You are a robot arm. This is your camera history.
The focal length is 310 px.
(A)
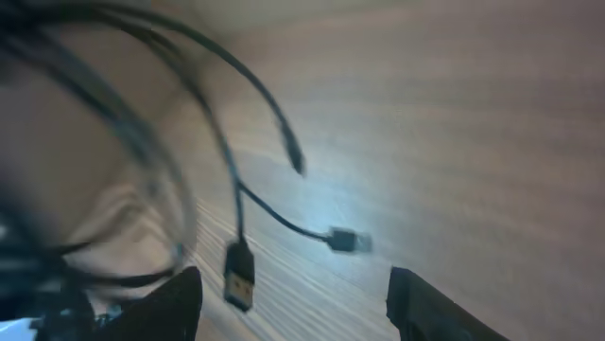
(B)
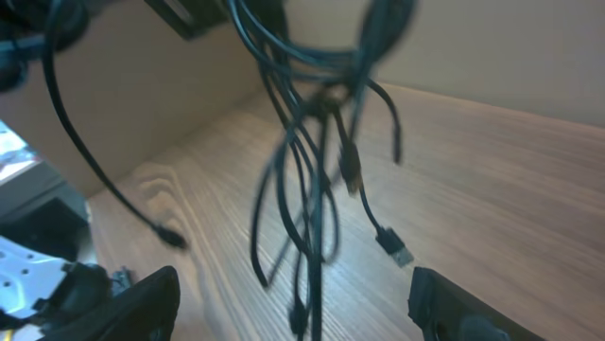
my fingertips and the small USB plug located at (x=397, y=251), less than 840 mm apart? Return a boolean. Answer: true
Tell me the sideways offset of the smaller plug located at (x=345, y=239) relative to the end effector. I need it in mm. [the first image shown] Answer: Around 59 mm right.
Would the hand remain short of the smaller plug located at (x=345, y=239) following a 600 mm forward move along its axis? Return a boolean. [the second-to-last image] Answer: false
